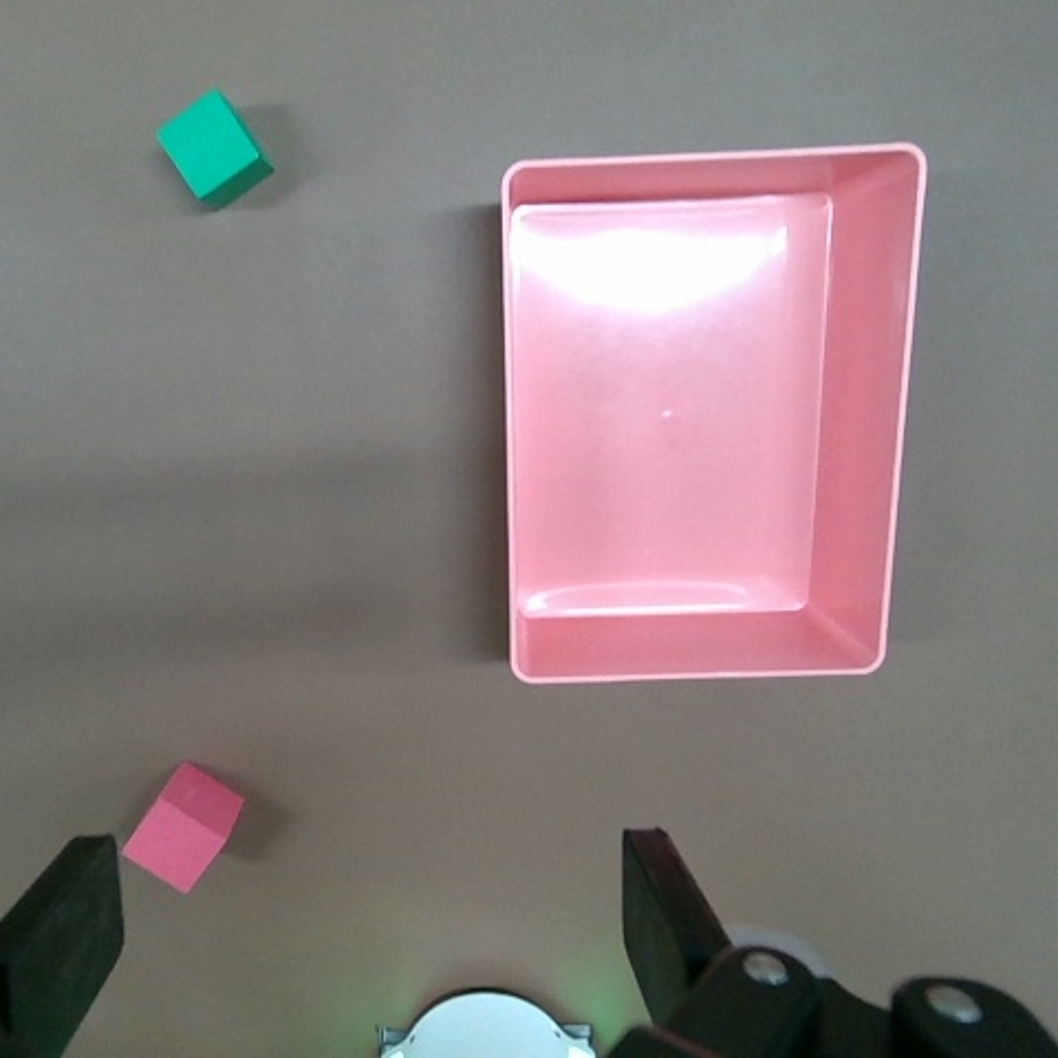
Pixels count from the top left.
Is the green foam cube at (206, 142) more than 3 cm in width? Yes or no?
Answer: yes
